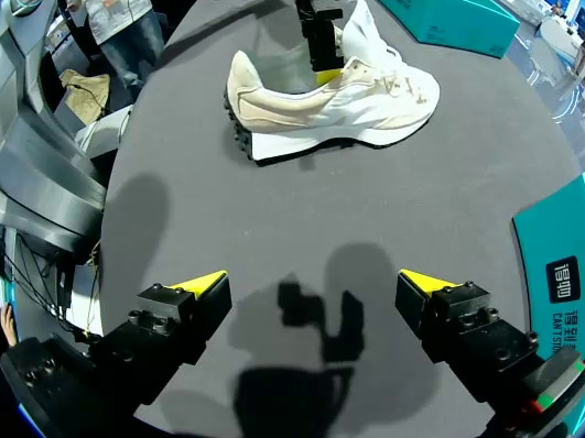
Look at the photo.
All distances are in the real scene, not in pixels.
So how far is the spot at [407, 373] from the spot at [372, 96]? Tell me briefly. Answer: Roughly 31.0 centimeters.
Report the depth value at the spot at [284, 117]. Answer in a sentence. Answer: It's 22.2 centimeters away.
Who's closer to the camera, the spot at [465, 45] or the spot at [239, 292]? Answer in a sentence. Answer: The spot at [239, 292] is closest.
